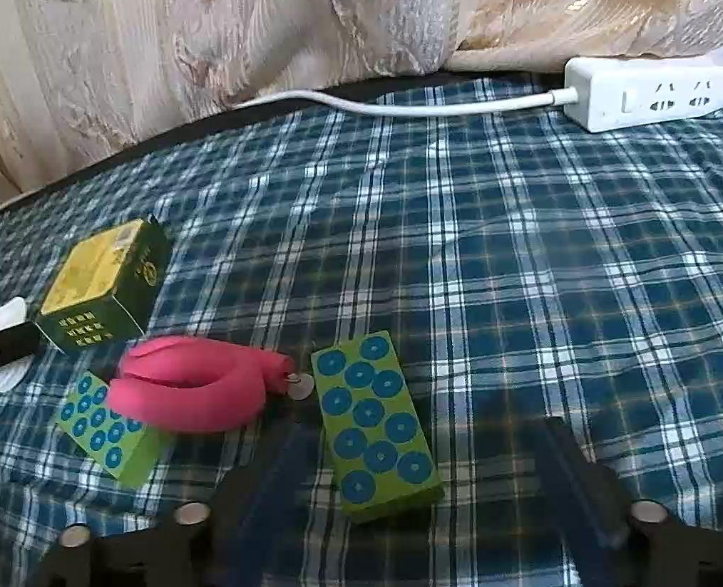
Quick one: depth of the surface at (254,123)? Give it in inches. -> 14.0
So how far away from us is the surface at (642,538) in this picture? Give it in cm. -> 5.8
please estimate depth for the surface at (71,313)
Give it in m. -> 0.191
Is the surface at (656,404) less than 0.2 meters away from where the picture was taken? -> Yes
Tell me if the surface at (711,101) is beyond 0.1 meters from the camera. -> Yes
